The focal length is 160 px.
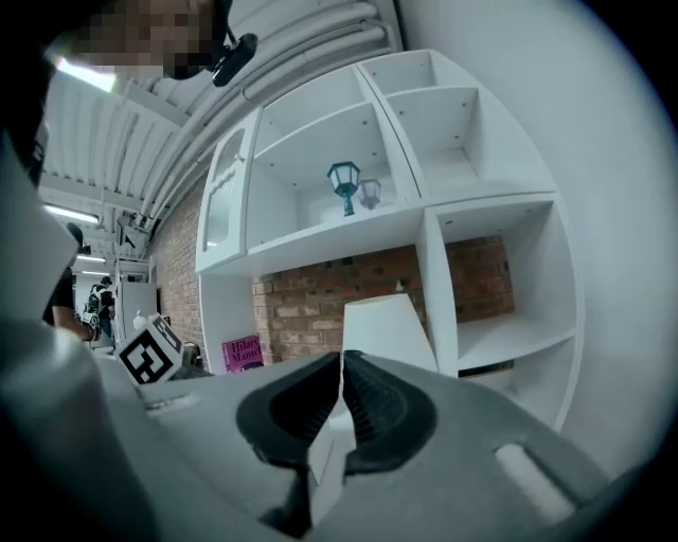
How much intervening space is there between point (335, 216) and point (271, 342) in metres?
0.641

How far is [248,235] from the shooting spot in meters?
0.384

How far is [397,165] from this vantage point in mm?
298

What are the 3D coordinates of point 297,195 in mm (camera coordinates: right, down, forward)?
(-181, -315, 625)

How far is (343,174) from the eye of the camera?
34.1 cm

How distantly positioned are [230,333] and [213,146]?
1604mm

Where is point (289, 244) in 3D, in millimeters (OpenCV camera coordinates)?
(-110, -57, 337)

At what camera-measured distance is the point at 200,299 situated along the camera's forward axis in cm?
45.6

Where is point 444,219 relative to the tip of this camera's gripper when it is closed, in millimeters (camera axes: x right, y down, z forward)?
(186, -140, 134)

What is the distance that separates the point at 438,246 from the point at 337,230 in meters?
0.177

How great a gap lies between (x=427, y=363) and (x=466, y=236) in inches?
13.06

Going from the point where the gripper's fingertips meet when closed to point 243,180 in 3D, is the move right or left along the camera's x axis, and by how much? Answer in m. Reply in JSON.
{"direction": "left", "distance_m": 0.272}

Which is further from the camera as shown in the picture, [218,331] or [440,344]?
[218,331]

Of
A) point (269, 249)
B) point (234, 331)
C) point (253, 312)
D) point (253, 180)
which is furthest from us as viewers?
point (253, 312)

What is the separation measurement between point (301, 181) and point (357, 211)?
25.5 centimetres

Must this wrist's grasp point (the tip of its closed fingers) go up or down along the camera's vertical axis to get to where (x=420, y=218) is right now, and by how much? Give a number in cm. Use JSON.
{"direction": "up", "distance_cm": 15.1}

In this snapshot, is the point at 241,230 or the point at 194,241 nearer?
the point at 241,230

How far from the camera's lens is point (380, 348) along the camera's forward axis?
264 mm

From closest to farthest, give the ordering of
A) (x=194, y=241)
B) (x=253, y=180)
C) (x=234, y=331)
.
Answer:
(x=253, y=180) → (x=234, y=331) → (x=194, y=241)

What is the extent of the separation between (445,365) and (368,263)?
409 mm

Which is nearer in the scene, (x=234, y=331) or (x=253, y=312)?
(x=234, y=331)

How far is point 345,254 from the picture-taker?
489mm

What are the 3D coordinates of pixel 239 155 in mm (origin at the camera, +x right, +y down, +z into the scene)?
(-339, -390, 421)

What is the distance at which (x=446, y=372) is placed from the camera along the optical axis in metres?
0.208

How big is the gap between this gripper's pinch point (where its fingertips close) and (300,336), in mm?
609

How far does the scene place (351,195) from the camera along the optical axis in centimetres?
36.4

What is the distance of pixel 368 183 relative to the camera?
15.98 inches
